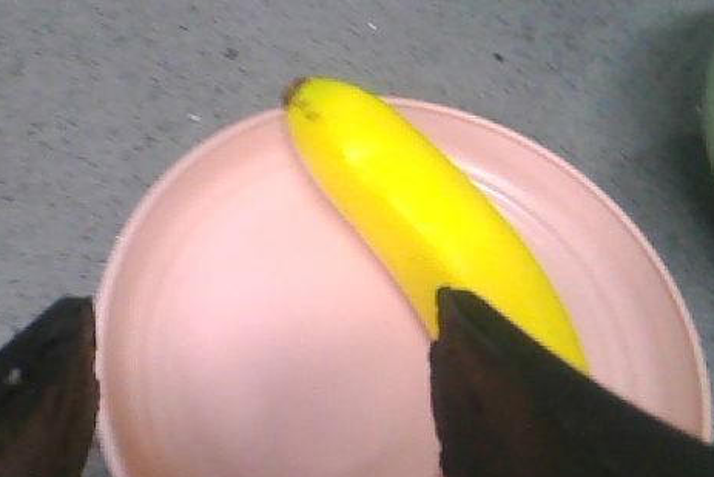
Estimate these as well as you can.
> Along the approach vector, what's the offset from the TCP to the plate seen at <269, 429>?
11 cm
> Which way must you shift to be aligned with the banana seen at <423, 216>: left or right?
right
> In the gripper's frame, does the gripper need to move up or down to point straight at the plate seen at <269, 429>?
down
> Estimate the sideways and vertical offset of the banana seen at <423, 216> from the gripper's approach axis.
right: 5 cm and down: 3 cm
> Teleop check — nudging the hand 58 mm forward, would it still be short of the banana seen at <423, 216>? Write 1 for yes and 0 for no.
1
